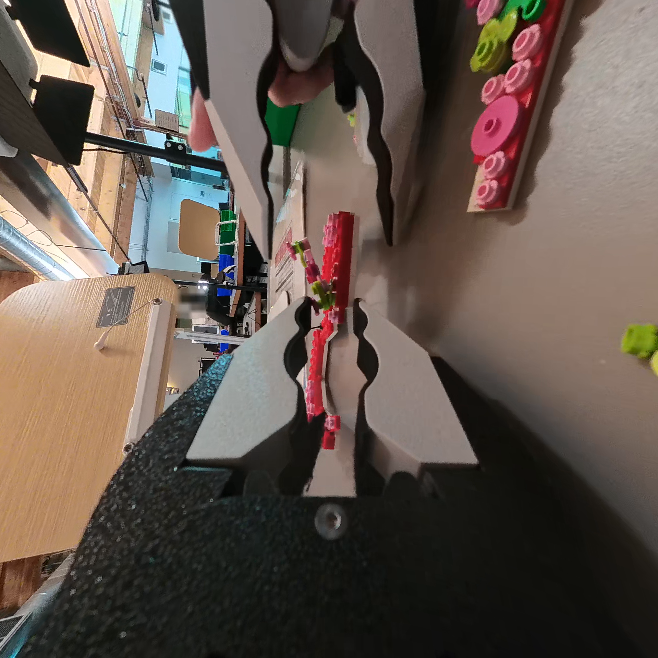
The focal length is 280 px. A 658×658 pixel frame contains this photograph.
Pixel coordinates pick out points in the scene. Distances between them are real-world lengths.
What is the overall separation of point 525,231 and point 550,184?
0.014 m

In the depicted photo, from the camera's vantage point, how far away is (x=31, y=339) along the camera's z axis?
36.3 centimetres

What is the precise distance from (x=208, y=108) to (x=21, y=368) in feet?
1.404

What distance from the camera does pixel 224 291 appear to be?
6.968 ft

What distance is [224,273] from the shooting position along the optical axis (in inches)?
69.19

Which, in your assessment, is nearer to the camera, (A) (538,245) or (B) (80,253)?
(A) (538,245)

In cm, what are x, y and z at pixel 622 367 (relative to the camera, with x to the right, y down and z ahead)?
(7.0, 0.9, 6.6)

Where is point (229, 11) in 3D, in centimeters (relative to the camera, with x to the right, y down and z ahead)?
(-3.7, -11.7, 10.1)

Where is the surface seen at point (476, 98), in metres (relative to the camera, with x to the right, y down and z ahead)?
(0.057, -0.090, 0.108)

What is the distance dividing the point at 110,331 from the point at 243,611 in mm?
444

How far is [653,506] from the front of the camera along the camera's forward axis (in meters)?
0.060

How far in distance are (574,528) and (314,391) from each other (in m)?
0.151

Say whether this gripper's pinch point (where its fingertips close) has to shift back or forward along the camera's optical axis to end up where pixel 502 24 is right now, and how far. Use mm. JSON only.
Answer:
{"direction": "back", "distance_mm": 68}

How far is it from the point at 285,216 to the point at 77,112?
427mm

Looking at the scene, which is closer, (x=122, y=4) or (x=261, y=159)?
(x=261, y=159)

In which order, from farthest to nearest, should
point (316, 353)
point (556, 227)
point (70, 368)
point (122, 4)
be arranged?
point (122, 4) → point (70, 368) → point (316, 353) → point (556, 227)

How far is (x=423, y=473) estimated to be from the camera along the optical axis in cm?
6.3

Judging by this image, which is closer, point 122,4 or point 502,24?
point 502,24

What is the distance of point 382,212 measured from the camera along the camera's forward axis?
141 millimetres

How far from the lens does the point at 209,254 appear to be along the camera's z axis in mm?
1777

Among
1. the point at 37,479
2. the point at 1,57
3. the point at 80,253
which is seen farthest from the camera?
the point at 80,253

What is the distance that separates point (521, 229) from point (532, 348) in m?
0.039

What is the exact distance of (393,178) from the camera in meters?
0.125

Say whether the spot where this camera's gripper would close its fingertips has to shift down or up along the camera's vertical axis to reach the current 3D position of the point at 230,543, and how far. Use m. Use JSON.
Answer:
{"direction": "down", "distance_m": 0.051}

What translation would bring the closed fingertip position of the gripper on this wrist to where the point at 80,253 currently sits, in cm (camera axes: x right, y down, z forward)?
(-357.3, -106.6, 381.5)

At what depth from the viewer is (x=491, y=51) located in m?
0.084

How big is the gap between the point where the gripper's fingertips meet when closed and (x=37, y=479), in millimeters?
368
